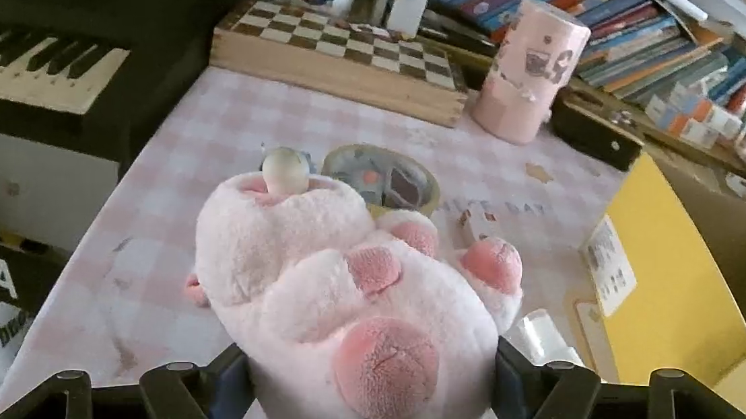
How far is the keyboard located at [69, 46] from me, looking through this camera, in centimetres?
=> 44 cm or so.
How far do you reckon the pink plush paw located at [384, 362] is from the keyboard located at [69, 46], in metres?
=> Looks like 0.51 m.
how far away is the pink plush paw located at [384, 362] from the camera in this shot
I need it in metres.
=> That's 0.10 m.
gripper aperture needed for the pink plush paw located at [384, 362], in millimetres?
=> Just about 22 mm.
